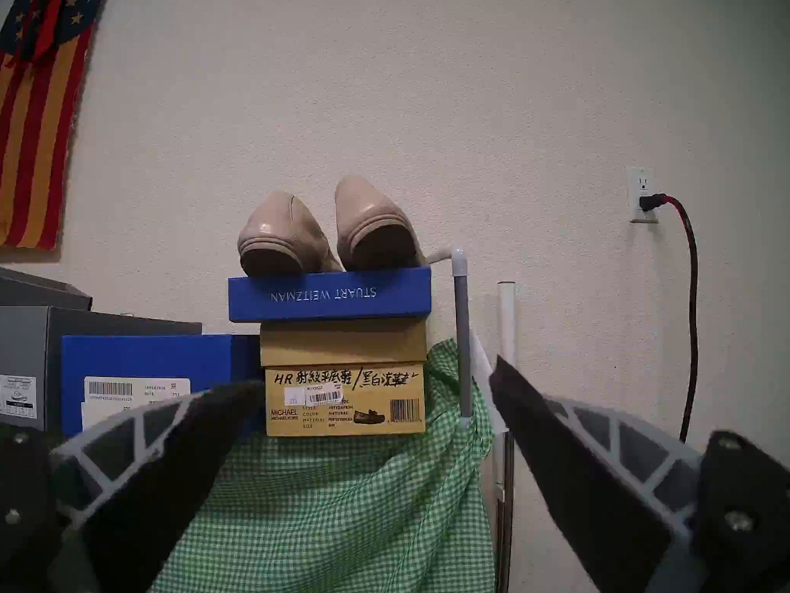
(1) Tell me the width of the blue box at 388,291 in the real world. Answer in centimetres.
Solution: 4 centimetres
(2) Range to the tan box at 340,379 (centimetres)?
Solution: 33 centimetres
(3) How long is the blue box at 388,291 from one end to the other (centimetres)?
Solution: 17 centimetres
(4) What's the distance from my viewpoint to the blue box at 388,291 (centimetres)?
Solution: 29 centimetres
